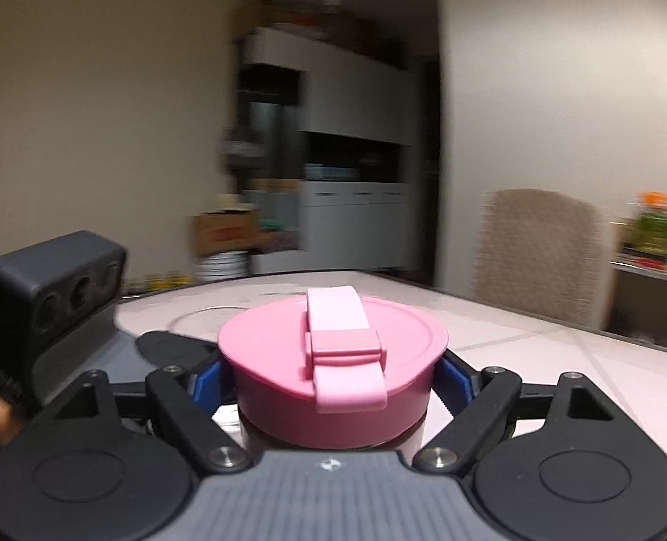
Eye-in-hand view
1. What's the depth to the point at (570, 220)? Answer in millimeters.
951 millimeters, roughly.
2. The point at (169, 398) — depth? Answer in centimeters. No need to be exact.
Around 8 centimeters.
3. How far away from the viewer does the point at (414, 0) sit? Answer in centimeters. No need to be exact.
Close to 202 centimeters.
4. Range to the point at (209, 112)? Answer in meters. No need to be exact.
Maybe 2.16 meters.
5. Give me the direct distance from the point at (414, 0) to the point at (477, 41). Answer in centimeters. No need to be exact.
Estimated: 132 centimeters.
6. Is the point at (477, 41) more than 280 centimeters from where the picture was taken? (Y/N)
N
